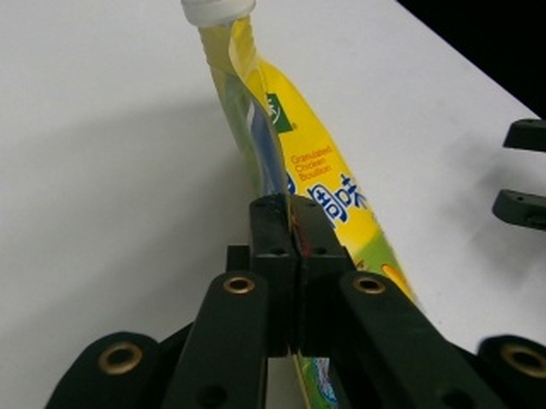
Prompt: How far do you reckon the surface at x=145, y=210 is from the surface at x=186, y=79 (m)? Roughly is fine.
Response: approx. 0.10 meters

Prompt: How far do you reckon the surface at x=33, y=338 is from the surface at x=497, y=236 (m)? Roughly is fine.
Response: approx. 0.29 meters

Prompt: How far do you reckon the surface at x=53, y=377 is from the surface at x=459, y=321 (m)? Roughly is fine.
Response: approx. 0.21 meters

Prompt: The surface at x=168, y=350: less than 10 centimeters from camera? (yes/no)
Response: yes

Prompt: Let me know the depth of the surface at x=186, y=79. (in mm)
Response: approx. 242 millimeters

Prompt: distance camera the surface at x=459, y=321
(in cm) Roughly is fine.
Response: approx. 22 centimeters

